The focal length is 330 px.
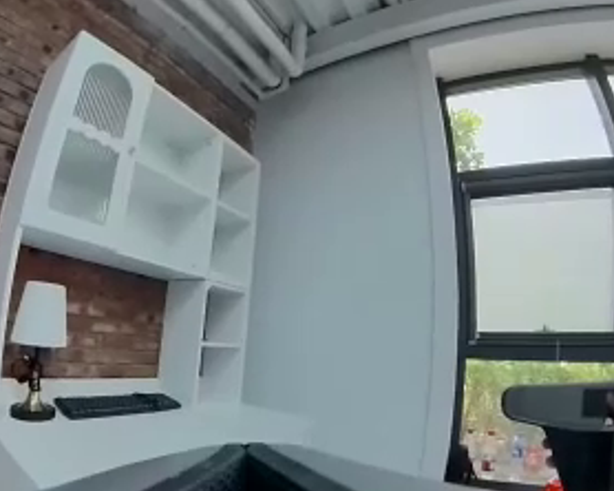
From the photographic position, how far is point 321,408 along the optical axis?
4.676 ft

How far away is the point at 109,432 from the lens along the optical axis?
691 millimetres

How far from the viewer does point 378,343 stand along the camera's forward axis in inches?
56.29

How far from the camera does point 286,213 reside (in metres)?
1.83

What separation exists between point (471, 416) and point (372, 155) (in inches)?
54.03

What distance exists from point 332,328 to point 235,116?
1421mm

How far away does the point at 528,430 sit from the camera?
133.8cm

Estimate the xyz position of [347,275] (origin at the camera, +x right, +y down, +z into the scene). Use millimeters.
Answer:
(194, 139, 1581)

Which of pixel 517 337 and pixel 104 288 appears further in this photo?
pixel 517 337

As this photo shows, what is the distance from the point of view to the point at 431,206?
1524mm

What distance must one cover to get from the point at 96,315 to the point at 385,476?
1.31m

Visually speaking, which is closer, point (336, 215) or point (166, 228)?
point (166, 228)

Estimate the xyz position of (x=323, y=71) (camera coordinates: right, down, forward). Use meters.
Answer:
(0.129, -1.090, 2.032)

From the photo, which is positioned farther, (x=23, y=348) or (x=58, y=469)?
(x=23, y=348)

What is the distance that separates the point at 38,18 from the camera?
925mm

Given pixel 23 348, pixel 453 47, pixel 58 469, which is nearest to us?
pixel 58 469

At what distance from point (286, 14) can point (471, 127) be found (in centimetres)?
126.9

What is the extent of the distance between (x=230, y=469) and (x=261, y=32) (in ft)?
6.09

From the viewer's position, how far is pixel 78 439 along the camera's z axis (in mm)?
596

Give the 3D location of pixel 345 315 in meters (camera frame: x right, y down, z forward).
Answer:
(0.183, 0.318, 1.527)

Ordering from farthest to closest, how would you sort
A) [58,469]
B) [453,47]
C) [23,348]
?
[453,47]
[23,348]
[58,469]

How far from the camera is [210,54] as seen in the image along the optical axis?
67.36 inches

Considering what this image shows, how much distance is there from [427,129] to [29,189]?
1661 mm
